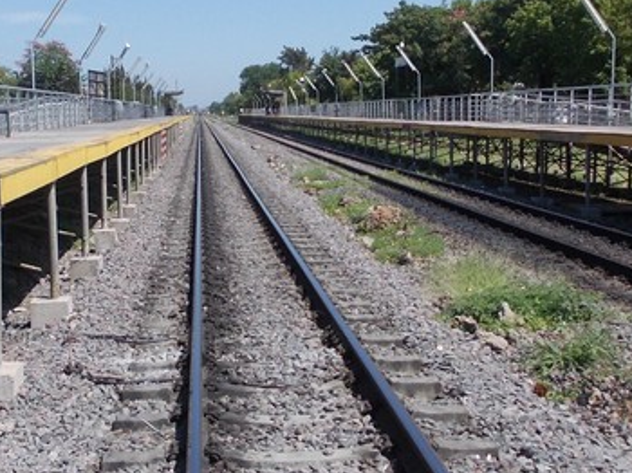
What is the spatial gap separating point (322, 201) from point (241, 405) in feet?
48.4

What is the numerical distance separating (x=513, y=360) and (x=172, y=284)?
489 centimetres

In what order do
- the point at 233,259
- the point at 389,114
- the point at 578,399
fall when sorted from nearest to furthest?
the point at 578,399 < the point at 233,259 < the point at 389,114

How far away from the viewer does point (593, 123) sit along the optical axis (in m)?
26.2

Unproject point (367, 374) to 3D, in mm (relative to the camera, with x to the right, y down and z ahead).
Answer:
(369, 1007, 7021)

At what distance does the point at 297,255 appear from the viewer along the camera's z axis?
1279 centimetres

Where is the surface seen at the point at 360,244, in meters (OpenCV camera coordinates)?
(0.68, 0.12, 14.98)

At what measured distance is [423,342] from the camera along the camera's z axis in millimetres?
8486

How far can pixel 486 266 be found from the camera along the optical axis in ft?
39.6

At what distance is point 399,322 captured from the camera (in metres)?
9.29

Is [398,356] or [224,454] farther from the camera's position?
[398,356]

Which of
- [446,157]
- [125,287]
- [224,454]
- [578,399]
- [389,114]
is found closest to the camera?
[224,454]

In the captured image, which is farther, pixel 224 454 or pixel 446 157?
pixel 446 157

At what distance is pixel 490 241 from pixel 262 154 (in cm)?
3110

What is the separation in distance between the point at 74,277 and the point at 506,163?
50.3 ft

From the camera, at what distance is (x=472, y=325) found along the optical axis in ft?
29.9

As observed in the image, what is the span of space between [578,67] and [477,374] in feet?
182

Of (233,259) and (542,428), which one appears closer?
(542,428)

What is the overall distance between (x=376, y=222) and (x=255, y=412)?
34.6 ft

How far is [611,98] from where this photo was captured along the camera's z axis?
23994mm

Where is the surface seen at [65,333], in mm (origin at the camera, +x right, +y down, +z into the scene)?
(-2359, 912, 8814)

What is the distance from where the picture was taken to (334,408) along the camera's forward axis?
653cm

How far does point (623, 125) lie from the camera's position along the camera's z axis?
77.1ft
